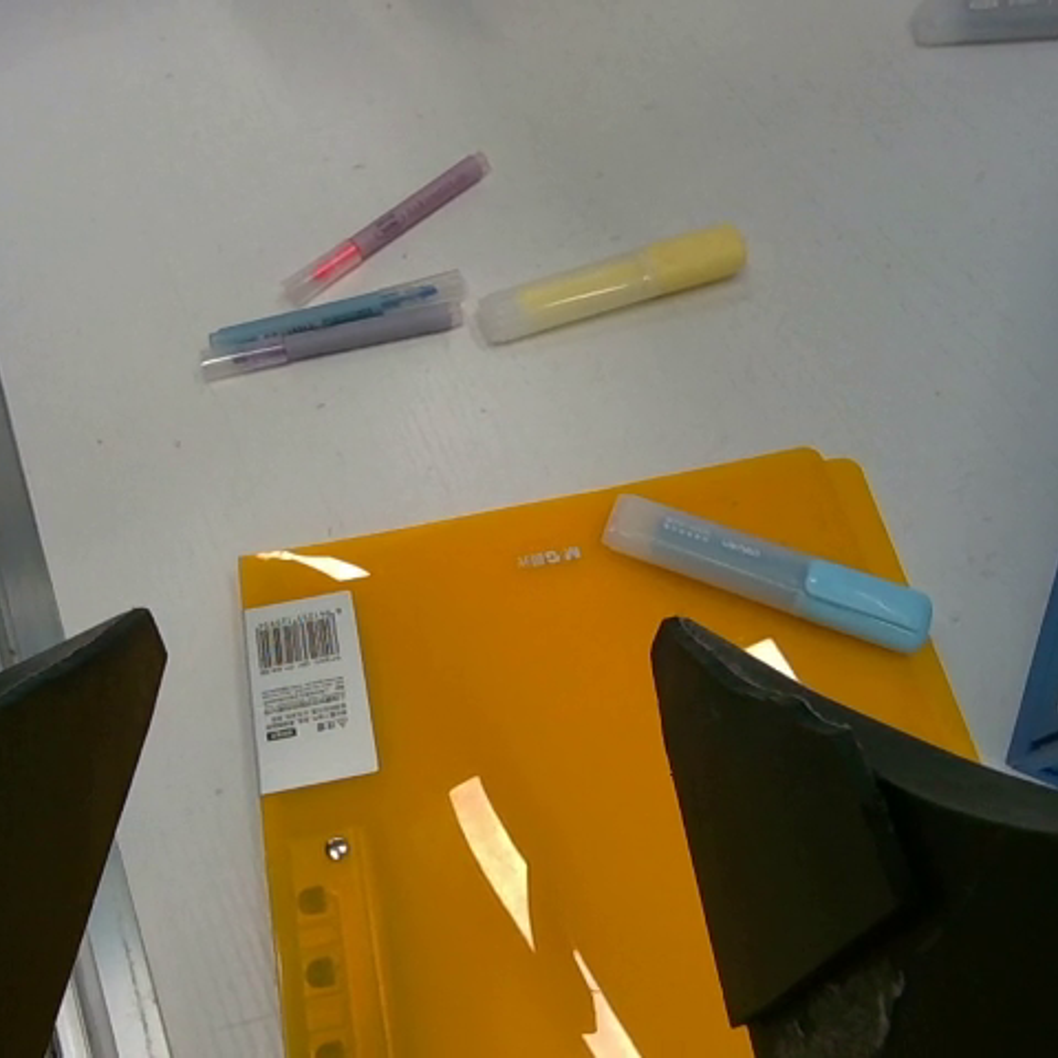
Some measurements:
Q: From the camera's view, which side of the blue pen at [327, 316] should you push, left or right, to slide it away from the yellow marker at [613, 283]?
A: Right
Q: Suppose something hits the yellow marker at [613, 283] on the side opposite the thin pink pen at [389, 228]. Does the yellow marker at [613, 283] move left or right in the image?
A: Left
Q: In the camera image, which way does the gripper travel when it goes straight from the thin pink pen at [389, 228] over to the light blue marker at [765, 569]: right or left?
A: Right
